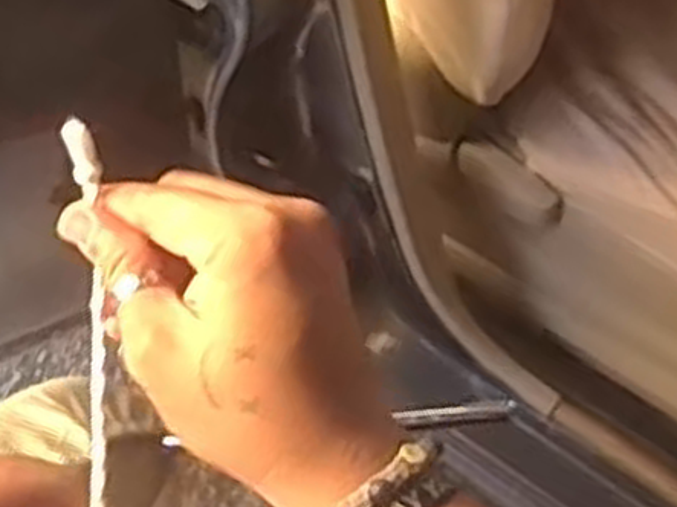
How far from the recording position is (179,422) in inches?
14.87

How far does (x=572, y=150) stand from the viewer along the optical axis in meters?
1.018

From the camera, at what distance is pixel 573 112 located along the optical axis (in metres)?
1.014

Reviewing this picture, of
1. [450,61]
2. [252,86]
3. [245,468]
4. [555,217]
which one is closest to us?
[245,468]

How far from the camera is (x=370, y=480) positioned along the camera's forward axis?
0.373 metres

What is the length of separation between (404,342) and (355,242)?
0.114 m

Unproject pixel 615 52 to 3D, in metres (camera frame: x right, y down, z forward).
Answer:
(0.247, -0.180, 1.044)

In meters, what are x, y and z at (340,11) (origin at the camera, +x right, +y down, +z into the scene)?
(0.001, -0.161, 0.774)

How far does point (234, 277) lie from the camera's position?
0.371 metres

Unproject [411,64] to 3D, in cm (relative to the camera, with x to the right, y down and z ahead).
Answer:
(6.2, -15.9, 98.3)

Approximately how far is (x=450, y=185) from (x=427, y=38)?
6.81 inches

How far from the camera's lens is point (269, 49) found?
82.7 cm

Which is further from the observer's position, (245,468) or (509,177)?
(509,177)

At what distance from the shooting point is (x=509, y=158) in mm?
1048

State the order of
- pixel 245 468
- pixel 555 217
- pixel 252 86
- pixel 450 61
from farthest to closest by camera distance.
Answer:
pixel 555 217, pixel 450 61, pixel 252 86, pixel 245 468

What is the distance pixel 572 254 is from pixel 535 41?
0.229 meters

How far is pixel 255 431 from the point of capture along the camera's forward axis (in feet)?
1.212

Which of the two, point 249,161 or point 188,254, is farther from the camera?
point 249,161

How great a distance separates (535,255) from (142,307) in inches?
29.23

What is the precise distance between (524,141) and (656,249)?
0.490 ft

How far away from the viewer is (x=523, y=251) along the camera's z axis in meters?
1.088

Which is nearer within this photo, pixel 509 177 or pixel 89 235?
pixel 89 235

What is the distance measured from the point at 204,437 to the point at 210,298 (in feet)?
0.147
